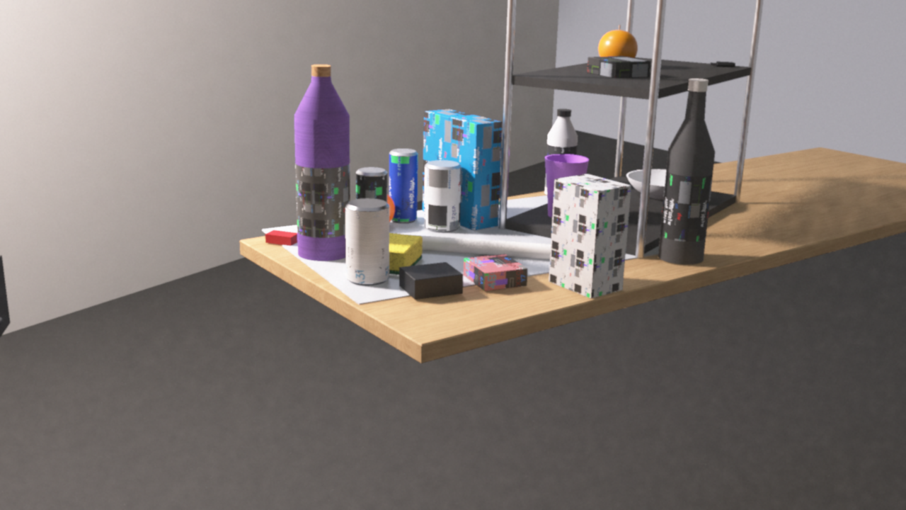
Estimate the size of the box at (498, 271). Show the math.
True size ~ 10.0 cm
Opposite edges: (464, 275), (527, 268)
Size in the image = sqrt((527 - 464)**2 + (275 - 268)**2) = 63 px
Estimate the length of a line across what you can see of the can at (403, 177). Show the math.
True size ~ 14.0 cm
Opposite edges: (403, 149), (403, 223)
Size in the image = 223 - 149 = 74 px
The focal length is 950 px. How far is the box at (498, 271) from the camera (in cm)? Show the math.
Distance from the camera = focal length * true size / size in the image = 950 * 10.0 / 63 = 150.8 cm
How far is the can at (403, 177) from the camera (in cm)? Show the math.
Distance from the camera = focal length * true size / size in the image = 950 * 14.0 / 74 = 179.7 cm
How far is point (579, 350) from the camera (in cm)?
347.2
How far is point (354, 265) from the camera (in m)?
1.44
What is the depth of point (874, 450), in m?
2.81
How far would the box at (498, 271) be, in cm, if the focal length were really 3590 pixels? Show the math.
Distance from the camera = focal length * true size / size in the image = 3590 * 10.0 / 63 = 569.8 cm
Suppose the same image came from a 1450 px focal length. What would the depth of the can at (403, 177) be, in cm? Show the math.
Distance from the camera = focal length * true size / size in the image = 1450 * 14.0 / 74 = 274.3 cm
